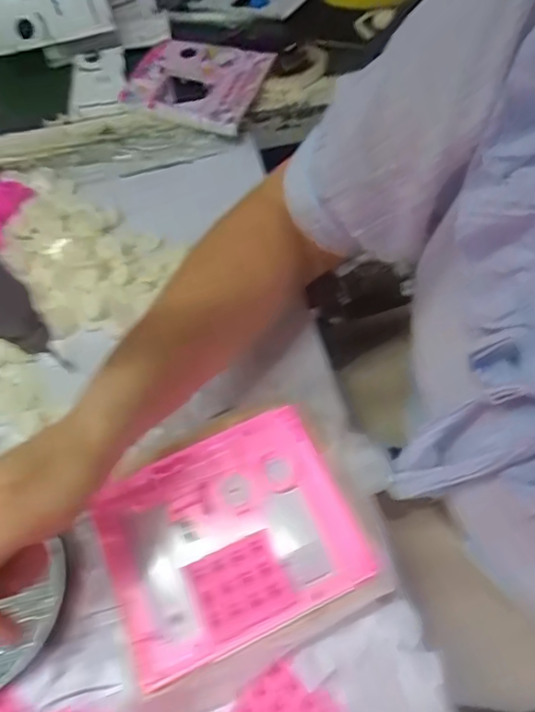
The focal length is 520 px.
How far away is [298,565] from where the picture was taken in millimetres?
354

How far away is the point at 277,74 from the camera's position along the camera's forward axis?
1.933 ft

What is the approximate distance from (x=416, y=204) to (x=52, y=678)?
383 mm

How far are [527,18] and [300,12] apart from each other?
50.2 centimetres

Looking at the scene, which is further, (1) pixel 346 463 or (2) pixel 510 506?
(1) pixel 346 463

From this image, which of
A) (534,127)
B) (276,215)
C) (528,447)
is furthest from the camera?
(276,215)

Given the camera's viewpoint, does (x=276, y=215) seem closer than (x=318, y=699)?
No

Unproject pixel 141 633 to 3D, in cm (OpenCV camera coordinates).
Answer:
(-8.2, 18.1, 33.7)

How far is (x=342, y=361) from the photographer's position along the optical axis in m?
0.753

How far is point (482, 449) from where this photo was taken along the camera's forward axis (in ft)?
0.982

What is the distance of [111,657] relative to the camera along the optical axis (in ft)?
1.166

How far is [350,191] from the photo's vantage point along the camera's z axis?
32.1 centimetres

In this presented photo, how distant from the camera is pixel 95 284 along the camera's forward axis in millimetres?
487

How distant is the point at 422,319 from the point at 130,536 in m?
0.252

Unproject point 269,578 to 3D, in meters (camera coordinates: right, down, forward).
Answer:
(0.002, 0.150, 0.348)

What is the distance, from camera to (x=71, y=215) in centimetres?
52.8

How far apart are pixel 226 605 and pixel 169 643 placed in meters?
0.042

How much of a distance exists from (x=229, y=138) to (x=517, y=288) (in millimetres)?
400

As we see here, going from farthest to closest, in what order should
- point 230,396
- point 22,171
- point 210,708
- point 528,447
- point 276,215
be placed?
point 22,171, point 230,396, point 276,215, point 210,708, point 528,447

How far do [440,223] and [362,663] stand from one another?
294 mm

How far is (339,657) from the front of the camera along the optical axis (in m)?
0.353

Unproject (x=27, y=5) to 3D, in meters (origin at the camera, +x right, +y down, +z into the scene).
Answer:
(-0.284, -0.415, 0.625)

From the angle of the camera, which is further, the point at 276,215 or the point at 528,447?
the point at 276,215
